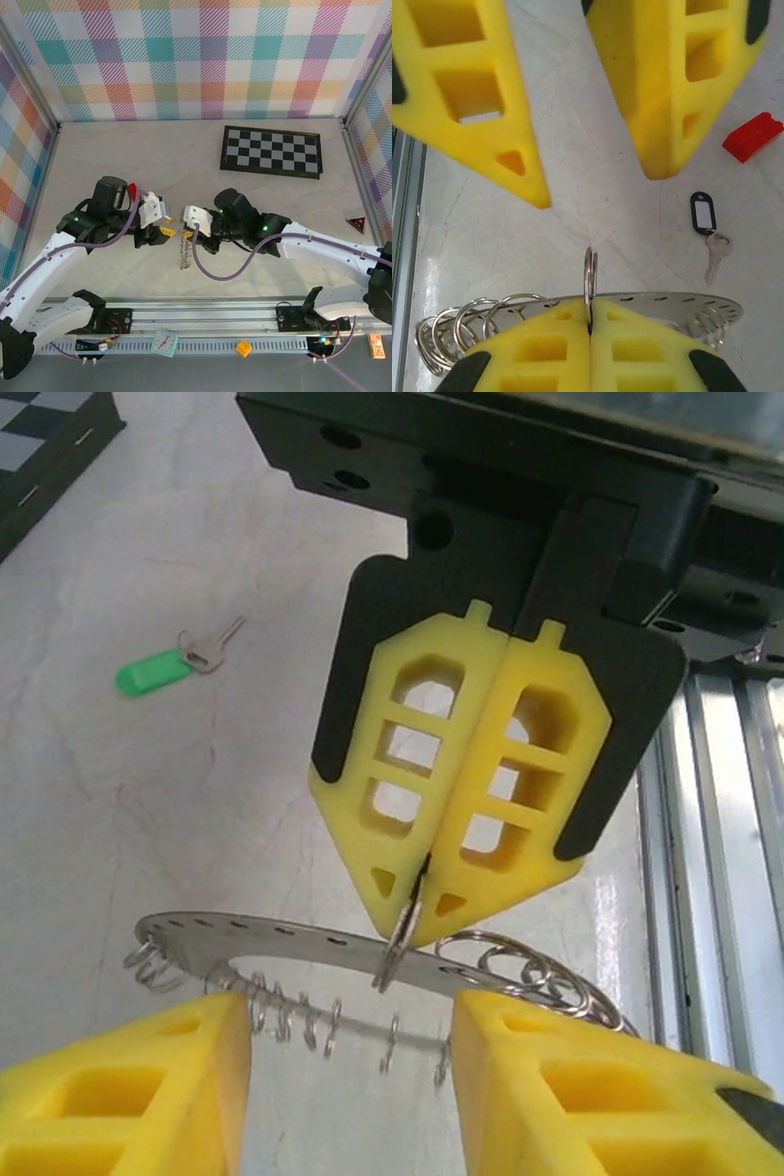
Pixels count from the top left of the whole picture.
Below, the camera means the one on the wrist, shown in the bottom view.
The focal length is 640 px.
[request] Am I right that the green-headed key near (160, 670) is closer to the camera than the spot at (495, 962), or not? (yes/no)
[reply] no
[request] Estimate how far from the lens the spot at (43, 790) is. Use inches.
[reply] I'd estimate 13.3 in.
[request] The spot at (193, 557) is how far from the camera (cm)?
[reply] It's 44.5 cm away.
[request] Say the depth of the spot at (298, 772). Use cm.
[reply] Around 35.4 cm.
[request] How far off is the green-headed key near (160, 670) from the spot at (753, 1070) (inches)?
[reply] About 14.5 in, straight-line.
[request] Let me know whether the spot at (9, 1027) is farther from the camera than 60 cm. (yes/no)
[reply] no
